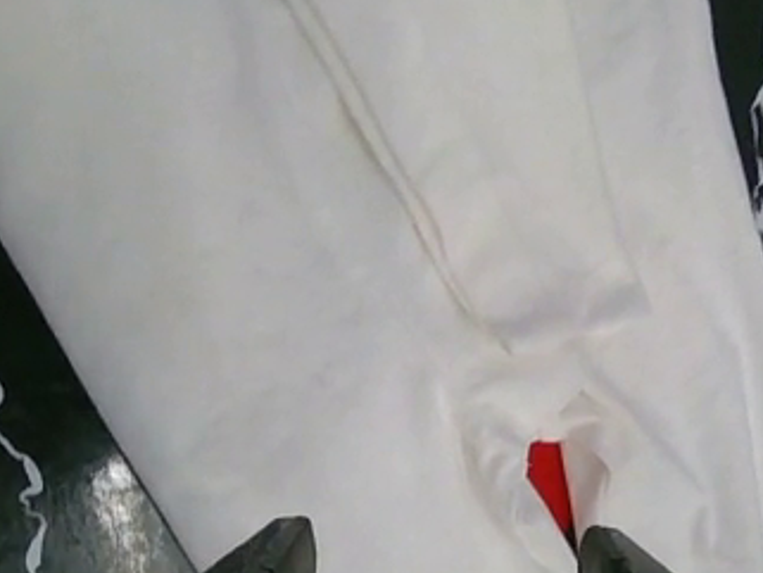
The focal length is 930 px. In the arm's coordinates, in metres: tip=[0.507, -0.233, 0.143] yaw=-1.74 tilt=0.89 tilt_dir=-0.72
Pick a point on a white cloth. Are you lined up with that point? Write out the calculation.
White cloth: at (260, 281)
Going straight down, the gripper lands at: (212, 441)
Error right in the picture: about 0.014 m
Error up in the picture: about 0.042 m
Picture right, in the arm's axes = (cos(yaw), sin(yaw)) = (cos(-1.74), sin(-1.74)) = (-0.168, -0.986)
Picture up, in the arm's axes = (-sin(yaw), cos(yaw)) = (0.986, -0.168)
Move = error right * picture right + error up * picture up = 0.014 * (-0.168, -0.986) + 0.042 * (0.986, -0.168) = (0.039, -0.021) m
Goal = tip + move = (0.507, -0.233) + (0.039, -0.021) = (0.546, -0.254) m
Distance to move = sqrt(0.039^2 + (-0.021)^2) = 0.044 m
Lined up (within 0.02 m)? 0.044 >= 0.02, so no
